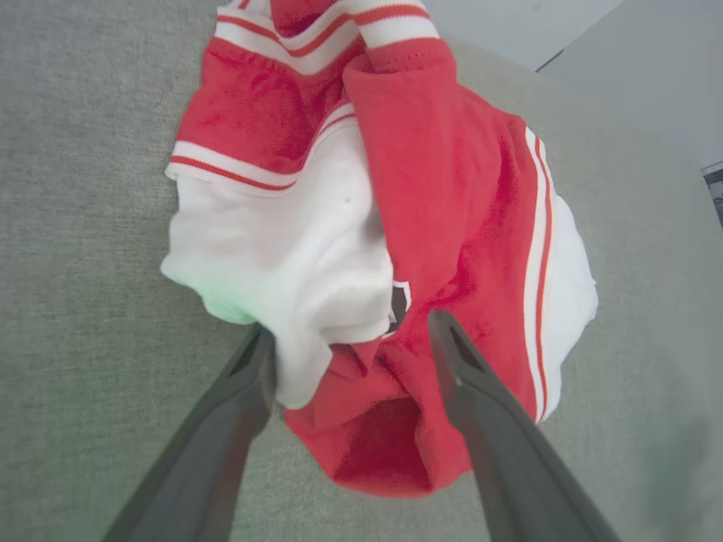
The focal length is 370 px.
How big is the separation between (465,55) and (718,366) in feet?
1.531

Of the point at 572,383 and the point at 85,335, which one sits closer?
the point at 85,335

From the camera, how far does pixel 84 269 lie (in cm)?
14.3

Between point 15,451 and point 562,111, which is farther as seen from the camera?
point 562,111

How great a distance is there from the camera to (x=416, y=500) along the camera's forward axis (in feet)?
0.617

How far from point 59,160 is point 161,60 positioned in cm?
6.9

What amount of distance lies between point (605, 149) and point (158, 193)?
1.343 ft

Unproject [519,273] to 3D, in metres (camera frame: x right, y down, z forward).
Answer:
(0.079, 0.001, 0.184)

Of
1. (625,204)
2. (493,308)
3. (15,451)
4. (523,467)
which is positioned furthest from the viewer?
(625,204)

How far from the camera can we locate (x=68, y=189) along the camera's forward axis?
146 mm

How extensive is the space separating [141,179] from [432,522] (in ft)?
0.721

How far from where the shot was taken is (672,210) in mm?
434

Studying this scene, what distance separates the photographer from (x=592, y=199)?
0.329 metres

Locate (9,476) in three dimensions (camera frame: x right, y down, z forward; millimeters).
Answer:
(-122, 71, 122)

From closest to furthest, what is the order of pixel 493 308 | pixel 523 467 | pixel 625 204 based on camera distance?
pixel 523 467 → pixel 493 308 → pixel 625 204

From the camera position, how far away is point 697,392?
0.374 meters

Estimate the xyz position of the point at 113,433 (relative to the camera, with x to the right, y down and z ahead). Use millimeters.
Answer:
(-94, 62, 137)

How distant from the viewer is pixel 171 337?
0.152m

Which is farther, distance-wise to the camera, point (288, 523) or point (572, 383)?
point (572, 383)

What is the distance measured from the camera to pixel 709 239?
0.495m

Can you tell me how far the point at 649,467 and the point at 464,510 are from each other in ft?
0.703

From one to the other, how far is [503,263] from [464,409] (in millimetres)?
117

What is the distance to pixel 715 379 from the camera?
40.9 cm
